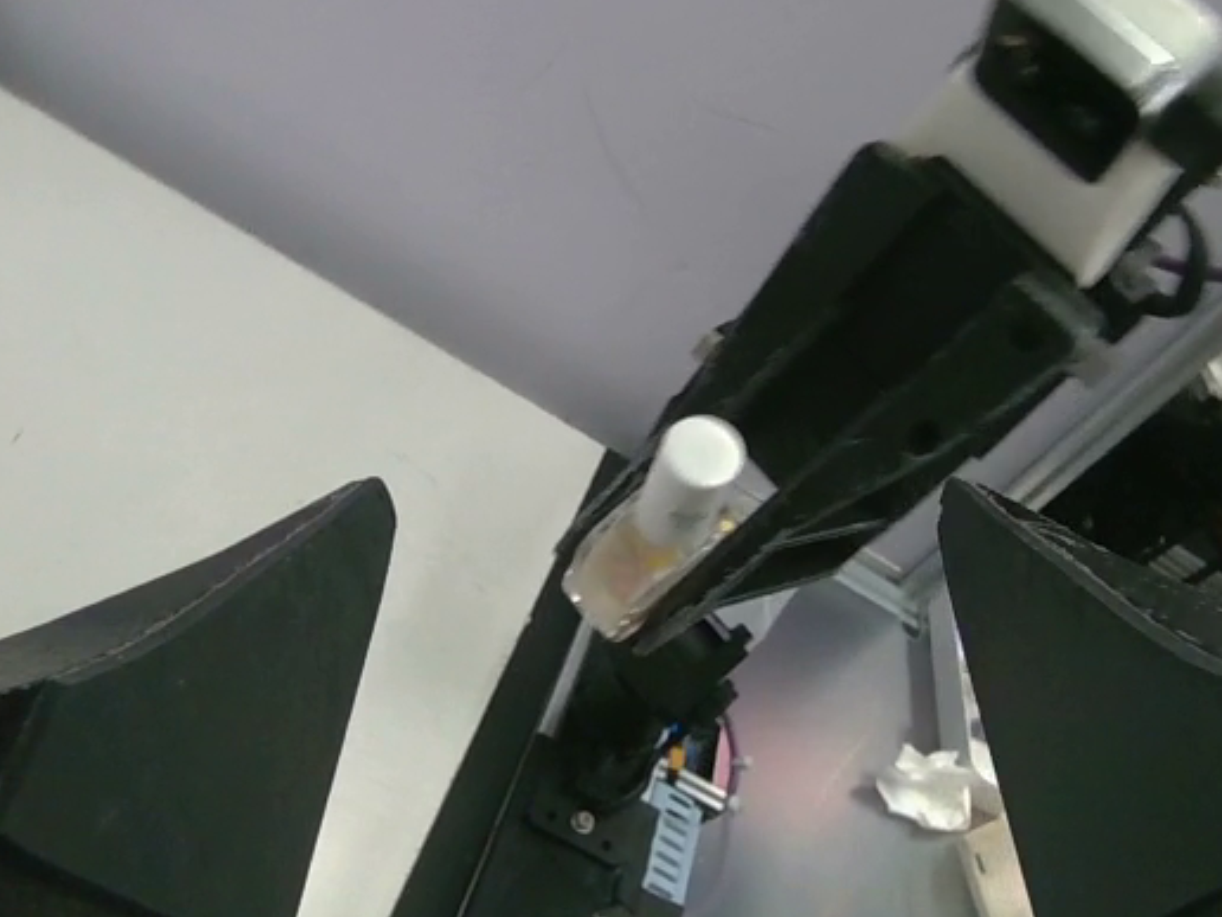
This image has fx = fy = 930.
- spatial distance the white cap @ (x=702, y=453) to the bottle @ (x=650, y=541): 2.9 centimeters.
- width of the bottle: 1.9 centimeters.
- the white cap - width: 1.6 centimeters.
